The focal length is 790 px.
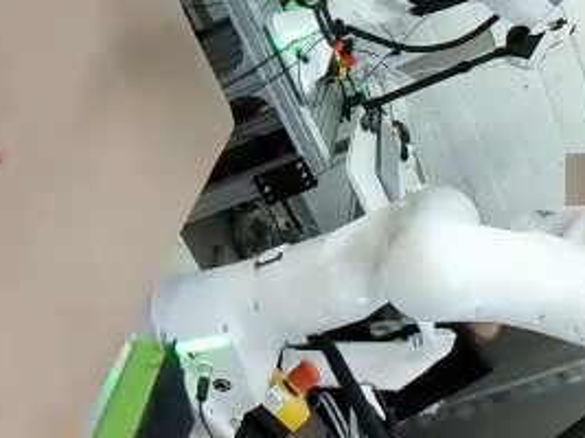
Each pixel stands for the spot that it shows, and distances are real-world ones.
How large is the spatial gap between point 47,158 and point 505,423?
3.274 metres

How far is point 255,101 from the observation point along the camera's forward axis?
2.554 m

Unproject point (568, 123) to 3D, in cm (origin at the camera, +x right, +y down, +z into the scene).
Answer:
(129.3, -42.9, 356.1)

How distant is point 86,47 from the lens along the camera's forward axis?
71.2 cm

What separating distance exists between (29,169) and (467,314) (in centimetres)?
47.7

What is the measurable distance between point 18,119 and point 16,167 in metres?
0.043

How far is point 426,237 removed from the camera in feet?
2.700

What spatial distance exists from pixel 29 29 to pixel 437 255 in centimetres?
45.7

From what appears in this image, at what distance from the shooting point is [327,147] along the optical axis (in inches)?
84.39

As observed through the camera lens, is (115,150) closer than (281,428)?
Yes

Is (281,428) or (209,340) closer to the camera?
(209,340)

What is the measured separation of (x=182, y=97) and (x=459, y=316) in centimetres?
39.1

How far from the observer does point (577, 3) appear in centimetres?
328.9

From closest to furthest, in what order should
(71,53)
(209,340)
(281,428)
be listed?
(71,53) < (209,340) < (281,428)

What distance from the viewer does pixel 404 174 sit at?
281.5cm

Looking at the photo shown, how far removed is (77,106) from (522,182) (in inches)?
130.93

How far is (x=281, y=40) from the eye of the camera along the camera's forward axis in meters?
1.962

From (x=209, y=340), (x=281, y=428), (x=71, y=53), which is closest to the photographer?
(x=71, y=53)

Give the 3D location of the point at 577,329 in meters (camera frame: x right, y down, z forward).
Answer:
(0.306, 0.124, 0.822)

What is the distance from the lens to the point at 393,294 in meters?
0.853

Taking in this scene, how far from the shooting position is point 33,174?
1.892 ft

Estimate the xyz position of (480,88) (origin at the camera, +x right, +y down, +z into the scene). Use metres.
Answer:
(0.866, -0.589, 3.551)
